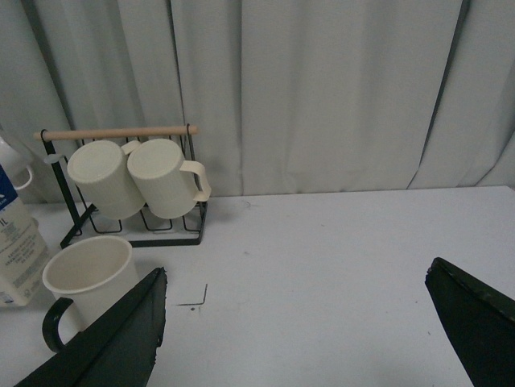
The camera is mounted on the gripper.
[request] In the direction the fingers point, how far is the cup at pixel (97, 165) ahead of the jaws?
[reply] 31.0 centimetres.
[request] Which way must you shift to be aligned with the cup at pixel (97, 165): left or right?
[reply] Left.
